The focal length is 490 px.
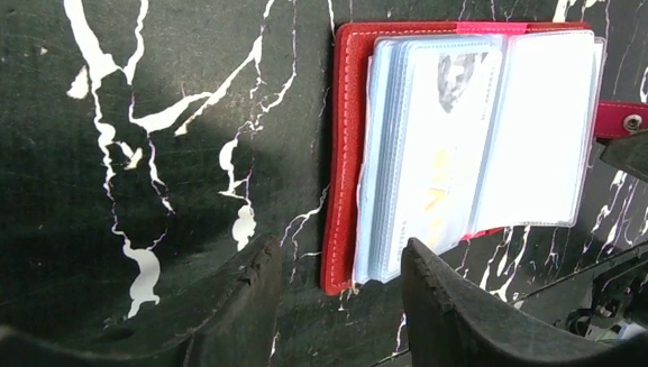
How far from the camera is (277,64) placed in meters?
0.15

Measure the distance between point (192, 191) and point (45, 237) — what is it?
0.130 feet

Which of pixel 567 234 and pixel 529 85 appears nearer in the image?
pixel 529 85

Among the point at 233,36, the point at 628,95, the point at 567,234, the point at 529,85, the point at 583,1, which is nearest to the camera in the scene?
the point at 233,36

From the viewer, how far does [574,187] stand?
23.9 centimetres

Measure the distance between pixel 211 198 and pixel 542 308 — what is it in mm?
297

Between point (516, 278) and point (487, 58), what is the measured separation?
0.17 m

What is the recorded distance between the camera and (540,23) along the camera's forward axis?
0.21 metres

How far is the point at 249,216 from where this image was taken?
0.16 meters

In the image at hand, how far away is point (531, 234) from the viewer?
29.5cm

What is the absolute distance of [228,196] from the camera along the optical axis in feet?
0.51

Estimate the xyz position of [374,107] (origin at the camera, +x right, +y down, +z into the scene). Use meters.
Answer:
(0.017, -0.026, 0.163)

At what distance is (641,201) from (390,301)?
300 millimetres

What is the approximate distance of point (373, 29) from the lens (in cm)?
15.9

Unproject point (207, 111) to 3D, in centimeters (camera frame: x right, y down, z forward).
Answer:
(-3.3, -2.0, 14.0)

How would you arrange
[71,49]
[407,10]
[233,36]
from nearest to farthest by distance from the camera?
[71,49]
[233,36]
[407,10]

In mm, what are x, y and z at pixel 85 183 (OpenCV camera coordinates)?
(-61, 0, 128)

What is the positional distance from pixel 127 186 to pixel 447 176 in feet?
0.39

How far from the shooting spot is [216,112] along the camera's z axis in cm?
14.2

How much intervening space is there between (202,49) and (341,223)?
0.08 meters

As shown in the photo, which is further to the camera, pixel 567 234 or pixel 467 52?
pixel 567 234

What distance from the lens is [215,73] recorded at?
0.14m

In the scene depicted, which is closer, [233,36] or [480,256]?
[233,36]
